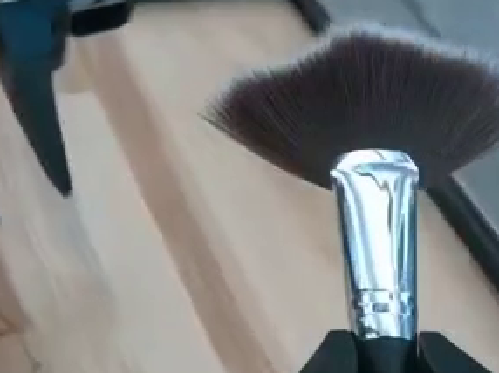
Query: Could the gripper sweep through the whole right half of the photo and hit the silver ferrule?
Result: yes
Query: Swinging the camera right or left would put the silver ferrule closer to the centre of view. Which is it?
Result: right
